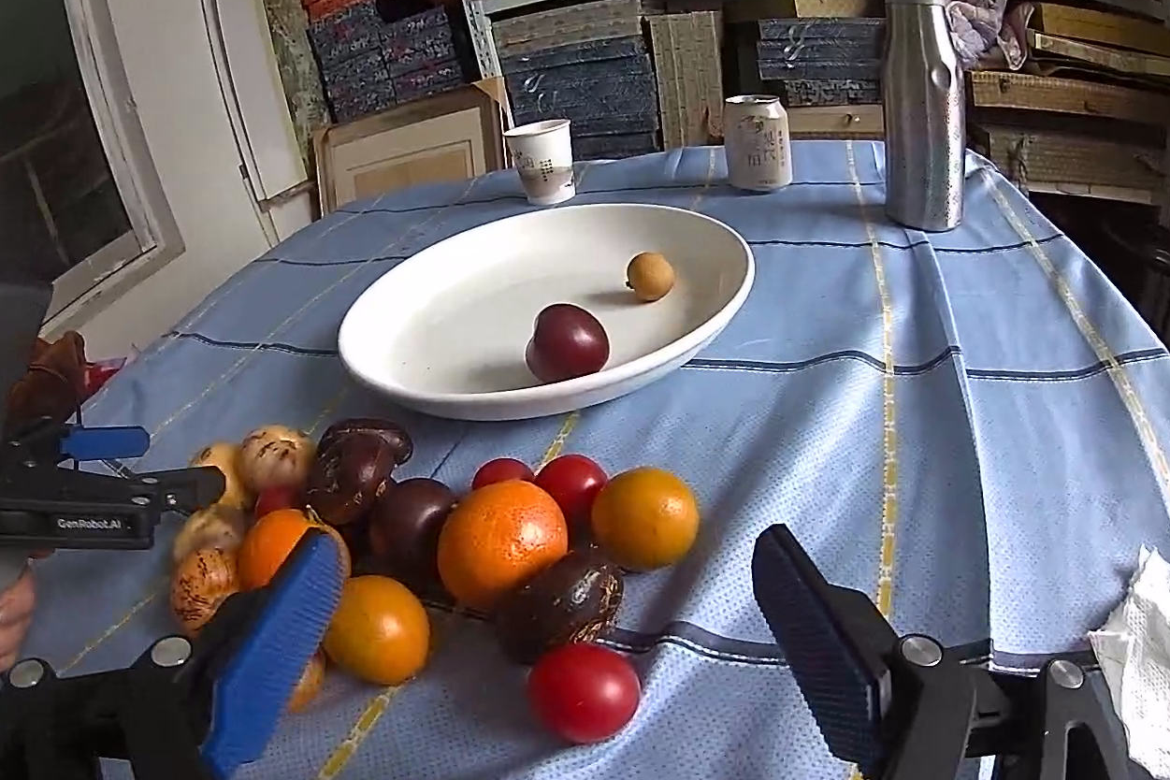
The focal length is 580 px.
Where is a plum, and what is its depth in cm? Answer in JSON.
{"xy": [568, 341], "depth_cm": 27.0}
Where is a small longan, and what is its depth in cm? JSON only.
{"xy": [650, 276], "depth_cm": 34.0}
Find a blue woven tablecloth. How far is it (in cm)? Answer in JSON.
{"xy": [968, 489], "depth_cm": 17.6}
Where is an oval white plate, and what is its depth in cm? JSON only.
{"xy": [454, 293], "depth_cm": 41.9}
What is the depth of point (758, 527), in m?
0.193
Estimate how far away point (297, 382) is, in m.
0.382
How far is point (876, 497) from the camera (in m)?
0.197
